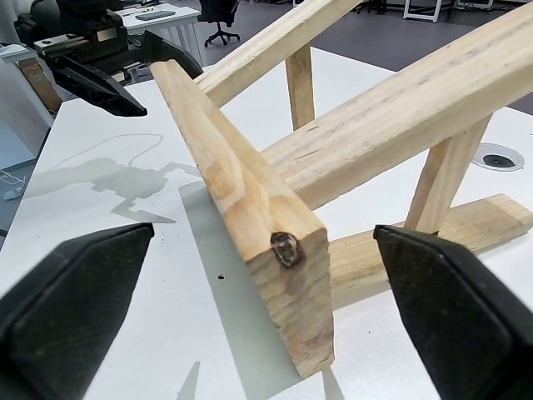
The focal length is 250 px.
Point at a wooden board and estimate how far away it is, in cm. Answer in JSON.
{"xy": [280, 239], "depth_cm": 7.3}
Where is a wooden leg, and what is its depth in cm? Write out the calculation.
Pixel: (298, 68)
Edge pixels: (288, 87), (313, 85)
Span in pixels = sqrt((313 - 288)^2 + (87 - 85)^2) = 25 px
Physical span ≈ 2.4 cm
Distance = focal length * physical span / span in pixels = 250 * 2.4 / 25 = 24.0 cm
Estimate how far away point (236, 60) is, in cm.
20.3
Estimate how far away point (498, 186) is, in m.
0.260
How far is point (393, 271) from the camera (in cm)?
8.7
